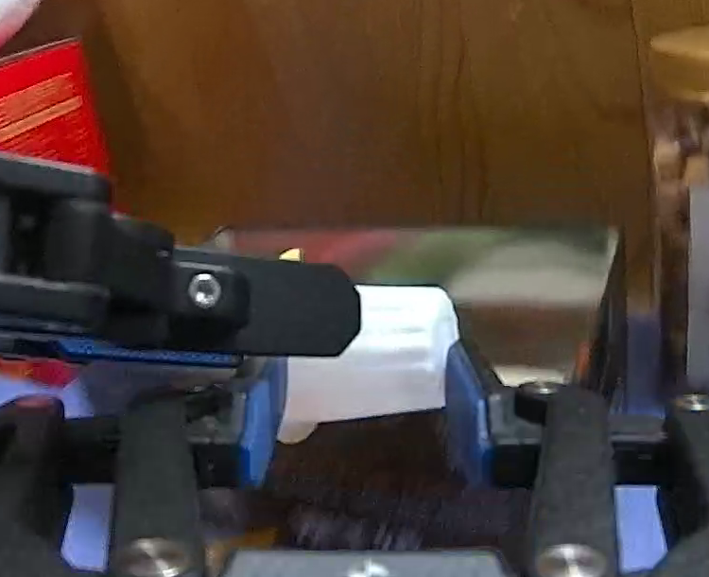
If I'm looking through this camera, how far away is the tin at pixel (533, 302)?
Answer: 24.0cm
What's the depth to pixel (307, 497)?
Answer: 23.7cm
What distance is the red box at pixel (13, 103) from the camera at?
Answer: 36.1cm
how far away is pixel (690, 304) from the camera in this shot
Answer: 25.8cm
